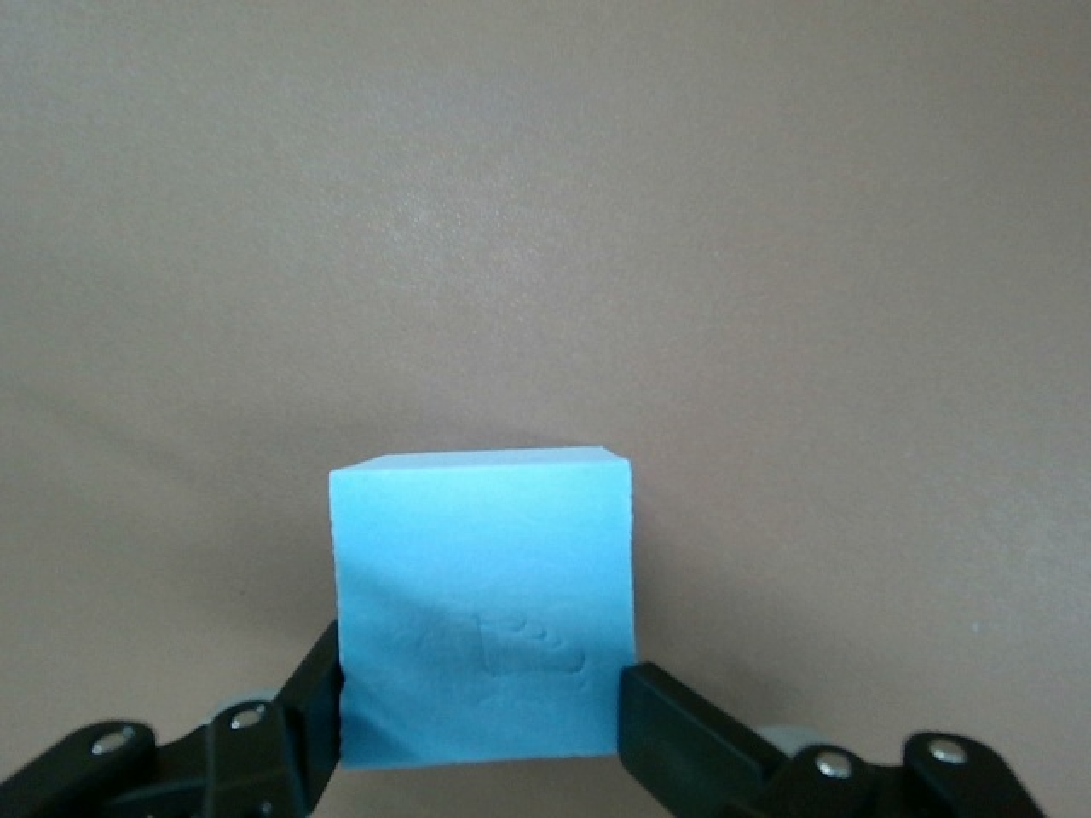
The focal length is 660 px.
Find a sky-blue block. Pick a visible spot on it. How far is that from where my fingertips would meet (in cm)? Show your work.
Where the fingertips would meet: pixel (506, 651), depth ≈ 16.4 cm
Sky-blue block: pixel (483, 563), depth ≈ 13.5 cm
Forward = object depth - fingertip depth = 13.5 - 16.4 = -2.9 cm
Right of the fingertips ≈ -0.3 cm
Down from the fingertips ≈ -2.9 cm
Distance = √(forward² + right² + down²) = √((-2.9)² + (-0.3)² + (-2.9)²) = 4.1 cm
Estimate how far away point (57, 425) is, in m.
0.183
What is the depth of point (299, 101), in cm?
18.7
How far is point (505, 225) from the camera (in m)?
0.189
